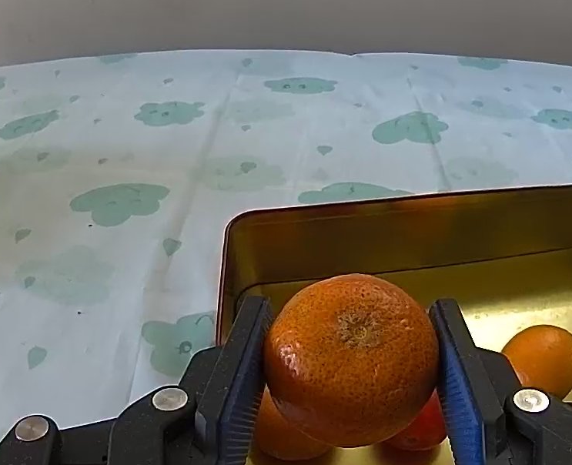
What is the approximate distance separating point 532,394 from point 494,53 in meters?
0.614

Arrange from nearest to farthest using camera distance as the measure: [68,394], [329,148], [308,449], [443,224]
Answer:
[308,449], [68,394], [443,224], [329,148]

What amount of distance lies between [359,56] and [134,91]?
0.785 ft

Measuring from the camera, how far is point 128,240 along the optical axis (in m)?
0.275

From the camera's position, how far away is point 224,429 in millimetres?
79

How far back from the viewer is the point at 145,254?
26.6 cm

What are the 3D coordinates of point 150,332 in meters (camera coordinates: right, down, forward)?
(-0.067, 0.050, 0.224)

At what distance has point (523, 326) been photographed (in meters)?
0.212

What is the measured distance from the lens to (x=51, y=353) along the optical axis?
213mm

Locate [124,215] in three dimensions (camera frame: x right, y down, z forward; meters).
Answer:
(-0.105, -0.009, 0.294)

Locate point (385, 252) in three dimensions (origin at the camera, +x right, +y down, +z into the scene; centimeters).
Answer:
(5.0, 1.1, 23.4)

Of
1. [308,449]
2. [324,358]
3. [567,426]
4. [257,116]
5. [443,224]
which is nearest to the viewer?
[567,426]

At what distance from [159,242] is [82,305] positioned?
0.200ft

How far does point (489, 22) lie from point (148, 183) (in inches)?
19.50

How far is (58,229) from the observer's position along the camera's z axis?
11.25 inches

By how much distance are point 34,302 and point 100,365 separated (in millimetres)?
64

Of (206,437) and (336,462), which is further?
(336,462)

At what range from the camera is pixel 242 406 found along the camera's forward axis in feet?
0.292

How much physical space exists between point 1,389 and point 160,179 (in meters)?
0.180

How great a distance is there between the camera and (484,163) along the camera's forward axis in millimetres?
322

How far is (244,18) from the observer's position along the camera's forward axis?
0.590 metres

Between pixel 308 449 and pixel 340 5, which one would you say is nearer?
pixel 308 449
